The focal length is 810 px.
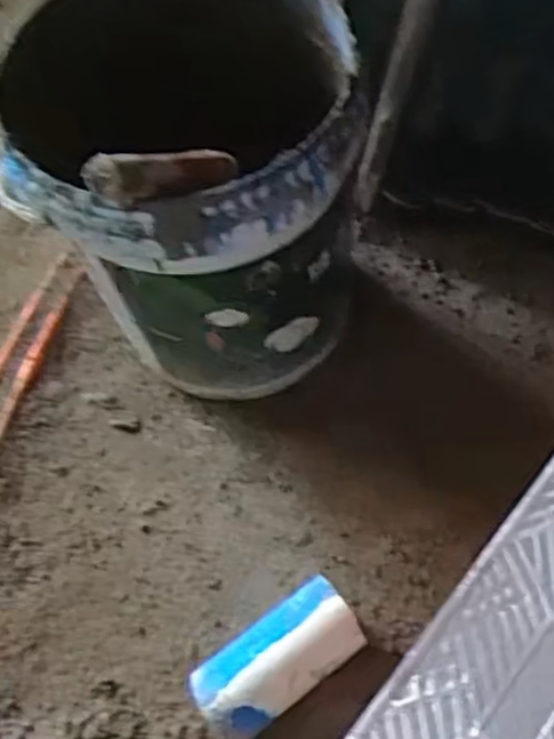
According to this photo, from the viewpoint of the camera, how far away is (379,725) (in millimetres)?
437

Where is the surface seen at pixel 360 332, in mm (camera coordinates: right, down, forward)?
(100, -44, 950)

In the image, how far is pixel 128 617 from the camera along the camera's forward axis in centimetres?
82.8

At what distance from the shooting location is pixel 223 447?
0.895 m

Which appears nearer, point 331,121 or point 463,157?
point 331,121

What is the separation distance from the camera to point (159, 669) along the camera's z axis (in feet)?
2.632

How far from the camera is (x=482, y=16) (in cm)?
68.6

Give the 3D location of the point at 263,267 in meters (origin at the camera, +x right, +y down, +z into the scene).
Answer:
(-0.011, -0.089, 0.701)

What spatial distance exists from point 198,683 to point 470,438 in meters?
0.386

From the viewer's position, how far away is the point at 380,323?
0.954 meters

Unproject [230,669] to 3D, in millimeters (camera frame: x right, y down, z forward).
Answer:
(-40, 263, 725)

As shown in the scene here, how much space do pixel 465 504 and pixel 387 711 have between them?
0.441 meters

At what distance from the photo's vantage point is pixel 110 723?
78.1 cm

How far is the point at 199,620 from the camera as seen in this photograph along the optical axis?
2.693 feet

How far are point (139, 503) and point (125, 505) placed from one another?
1.6 cm

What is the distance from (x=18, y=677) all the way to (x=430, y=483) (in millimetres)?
449

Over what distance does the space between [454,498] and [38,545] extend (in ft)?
1.430

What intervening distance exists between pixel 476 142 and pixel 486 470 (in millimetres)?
355

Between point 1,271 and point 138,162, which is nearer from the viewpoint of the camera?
point 138,162

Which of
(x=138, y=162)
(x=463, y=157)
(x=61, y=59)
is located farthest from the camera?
(x=463, y=157)

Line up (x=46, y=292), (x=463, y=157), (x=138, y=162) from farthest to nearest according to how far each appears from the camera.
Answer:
(x=46, y=292), (x=463, y=157), (x=138, y=162)

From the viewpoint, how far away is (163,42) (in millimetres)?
712

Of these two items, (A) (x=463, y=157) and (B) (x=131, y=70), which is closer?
(B) (x=131, y=70)
